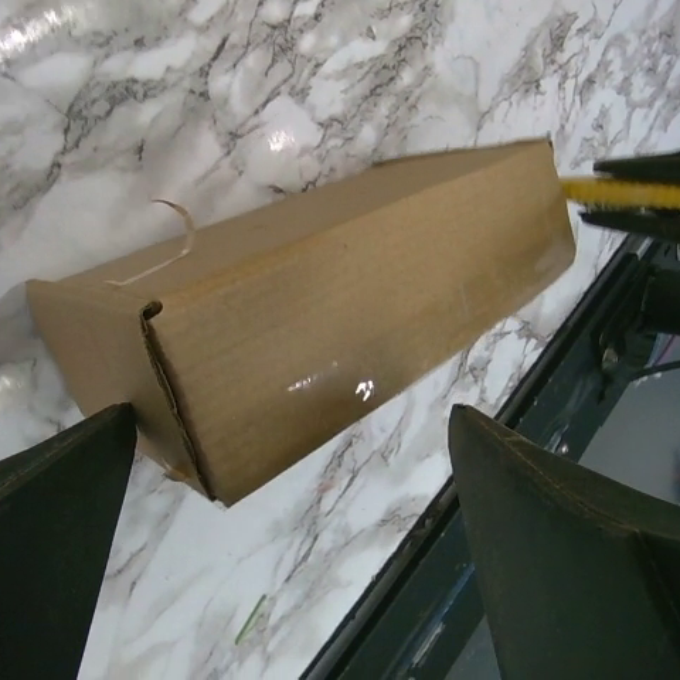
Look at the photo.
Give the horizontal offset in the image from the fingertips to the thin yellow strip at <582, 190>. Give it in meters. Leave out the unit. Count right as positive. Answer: 0.114
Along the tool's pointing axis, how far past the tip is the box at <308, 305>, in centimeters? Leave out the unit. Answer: 1.8
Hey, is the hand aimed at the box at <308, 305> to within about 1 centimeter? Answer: No
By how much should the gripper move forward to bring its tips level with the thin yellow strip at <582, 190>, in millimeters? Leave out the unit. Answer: 107
